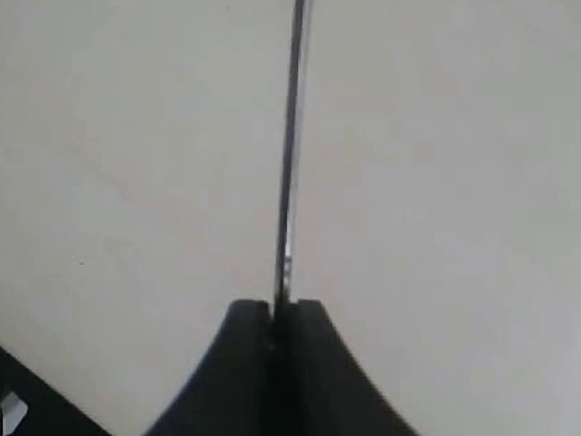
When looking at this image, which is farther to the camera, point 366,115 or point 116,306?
point 116,306

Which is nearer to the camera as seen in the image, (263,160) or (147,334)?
(263,160)

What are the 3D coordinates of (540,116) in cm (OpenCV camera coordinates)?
(8.2, -3.3, 23.0)

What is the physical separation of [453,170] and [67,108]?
13.2 cm

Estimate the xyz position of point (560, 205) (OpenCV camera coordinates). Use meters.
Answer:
(0.091, -0.004, 0.239)

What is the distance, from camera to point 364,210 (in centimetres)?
24.1

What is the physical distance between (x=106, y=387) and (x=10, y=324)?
0.137ft

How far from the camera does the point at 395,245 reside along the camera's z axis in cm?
24.5

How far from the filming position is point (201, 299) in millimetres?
252

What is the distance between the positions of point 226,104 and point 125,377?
0.356ft

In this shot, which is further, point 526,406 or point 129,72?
point 526,406

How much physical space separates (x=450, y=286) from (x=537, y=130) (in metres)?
0.061

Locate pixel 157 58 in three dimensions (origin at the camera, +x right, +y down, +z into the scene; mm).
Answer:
(-44, -53, 227)

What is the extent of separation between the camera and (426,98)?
22.9 centimetres

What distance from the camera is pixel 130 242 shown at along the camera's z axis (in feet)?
0.807

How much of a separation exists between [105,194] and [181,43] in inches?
2.33

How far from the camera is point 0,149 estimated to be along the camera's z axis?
23.7 cm

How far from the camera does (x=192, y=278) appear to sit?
0.249 meters

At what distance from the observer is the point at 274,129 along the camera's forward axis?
0.233 metres

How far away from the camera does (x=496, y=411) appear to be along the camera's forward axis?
0.863 feet

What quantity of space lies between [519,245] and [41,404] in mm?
183
